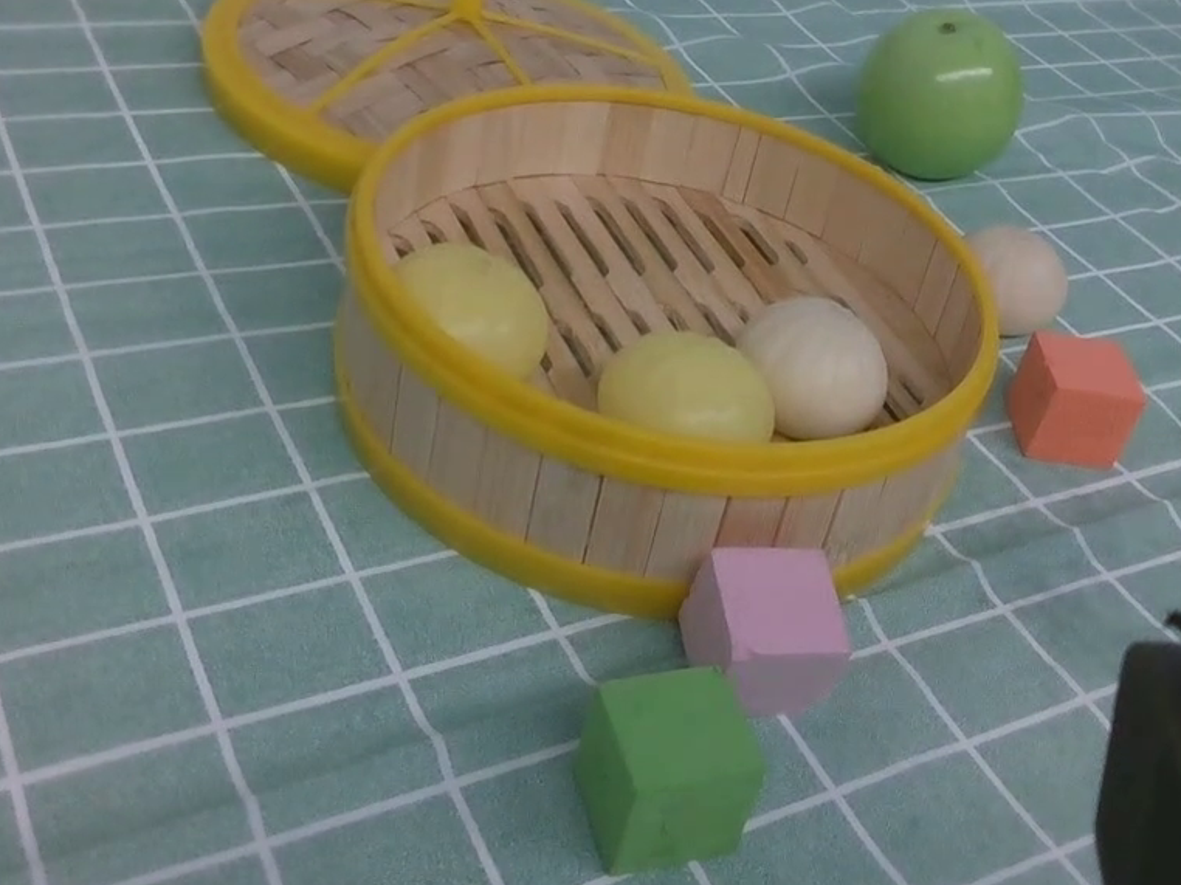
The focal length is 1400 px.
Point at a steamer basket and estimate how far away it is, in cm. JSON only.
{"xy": [676, 213], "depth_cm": 55.0}
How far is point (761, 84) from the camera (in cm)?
72.7
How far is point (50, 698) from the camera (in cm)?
35.0
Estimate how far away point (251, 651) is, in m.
0.374
